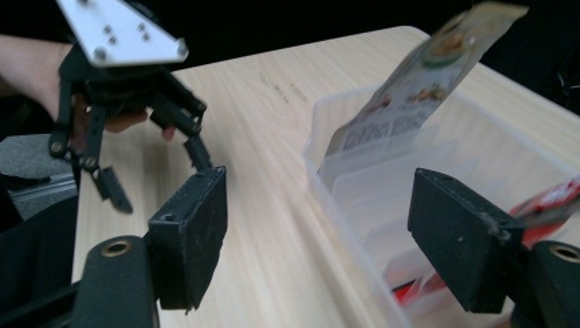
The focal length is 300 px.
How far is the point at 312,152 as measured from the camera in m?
0.282

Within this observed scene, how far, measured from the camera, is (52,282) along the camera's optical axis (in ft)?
0.901

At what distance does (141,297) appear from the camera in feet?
0.163

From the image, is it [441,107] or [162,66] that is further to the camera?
[441,107]

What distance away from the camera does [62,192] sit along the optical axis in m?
1.107

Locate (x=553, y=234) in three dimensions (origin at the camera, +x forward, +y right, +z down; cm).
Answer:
(21.4, 19.1, 5.1)

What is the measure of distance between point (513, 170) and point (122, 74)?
31.5 cm

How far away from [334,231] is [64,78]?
24.8cm

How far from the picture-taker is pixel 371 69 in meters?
0.484

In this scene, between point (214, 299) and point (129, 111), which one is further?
point (129, 111)

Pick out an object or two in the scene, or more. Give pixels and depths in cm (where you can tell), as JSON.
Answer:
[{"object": "red pouch", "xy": [554, 198], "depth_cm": 15.7}, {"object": "green pouch", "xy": [423, 82]}]

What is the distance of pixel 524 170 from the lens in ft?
0.743

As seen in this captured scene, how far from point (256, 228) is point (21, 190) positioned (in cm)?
128.3

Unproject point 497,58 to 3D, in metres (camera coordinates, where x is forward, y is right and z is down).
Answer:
(1.220, 0.858, -0.439)

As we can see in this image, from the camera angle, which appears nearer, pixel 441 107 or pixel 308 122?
pixel 441 107

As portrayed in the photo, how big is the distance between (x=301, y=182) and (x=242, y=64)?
0.899 feet

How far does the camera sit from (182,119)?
0.263 meters

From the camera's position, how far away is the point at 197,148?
10.45 inches
